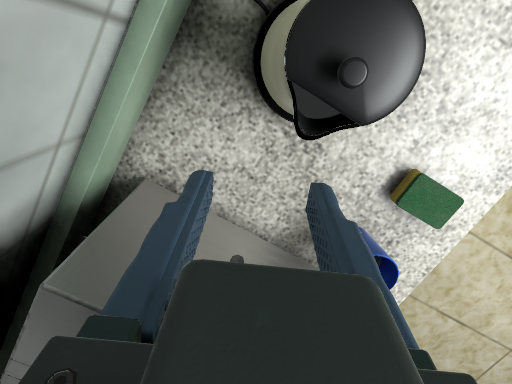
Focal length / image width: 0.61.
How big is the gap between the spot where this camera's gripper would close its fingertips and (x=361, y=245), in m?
0.067

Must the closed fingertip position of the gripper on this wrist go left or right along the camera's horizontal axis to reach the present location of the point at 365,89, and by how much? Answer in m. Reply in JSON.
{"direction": "right", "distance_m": 0.091}

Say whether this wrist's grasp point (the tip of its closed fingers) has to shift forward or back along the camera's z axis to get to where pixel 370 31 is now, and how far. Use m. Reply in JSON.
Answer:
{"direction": "forward", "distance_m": 0.088}

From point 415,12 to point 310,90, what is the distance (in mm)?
100

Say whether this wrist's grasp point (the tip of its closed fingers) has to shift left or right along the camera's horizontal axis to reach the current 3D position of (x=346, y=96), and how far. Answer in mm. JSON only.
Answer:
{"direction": "right", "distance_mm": 76}

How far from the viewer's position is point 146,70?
416 millimetres

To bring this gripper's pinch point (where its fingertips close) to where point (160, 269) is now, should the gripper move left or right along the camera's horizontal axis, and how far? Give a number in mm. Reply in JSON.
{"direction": "left", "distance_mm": 30}

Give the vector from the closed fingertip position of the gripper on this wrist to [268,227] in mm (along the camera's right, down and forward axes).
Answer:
(20, 64, 405)

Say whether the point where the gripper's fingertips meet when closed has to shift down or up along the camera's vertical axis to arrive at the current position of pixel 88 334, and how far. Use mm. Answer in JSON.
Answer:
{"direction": "down", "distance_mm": 31}

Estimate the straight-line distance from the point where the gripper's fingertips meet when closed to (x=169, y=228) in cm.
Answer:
6.7

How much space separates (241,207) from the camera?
0.559 meters

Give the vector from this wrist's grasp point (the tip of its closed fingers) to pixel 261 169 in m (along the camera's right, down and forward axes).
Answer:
(0.007, -0.037, 0.365)

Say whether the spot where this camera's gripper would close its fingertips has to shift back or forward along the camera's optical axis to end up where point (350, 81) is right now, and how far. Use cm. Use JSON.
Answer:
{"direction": "forward", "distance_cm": 8.5}

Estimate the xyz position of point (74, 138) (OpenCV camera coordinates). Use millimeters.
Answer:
(-225, -66, 396)

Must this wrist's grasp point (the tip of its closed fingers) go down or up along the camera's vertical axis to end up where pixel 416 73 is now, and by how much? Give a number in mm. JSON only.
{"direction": "up", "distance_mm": 101}

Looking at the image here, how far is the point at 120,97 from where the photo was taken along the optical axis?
39.6 cm

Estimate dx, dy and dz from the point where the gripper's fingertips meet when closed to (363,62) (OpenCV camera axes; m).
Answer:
(0.081, -0.100, 0.080)

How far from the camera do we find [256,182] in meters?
0.542

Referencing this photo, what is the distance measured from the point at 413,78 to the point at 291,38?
11.0cm

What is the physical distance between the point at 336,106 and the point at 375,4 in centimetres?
8.2
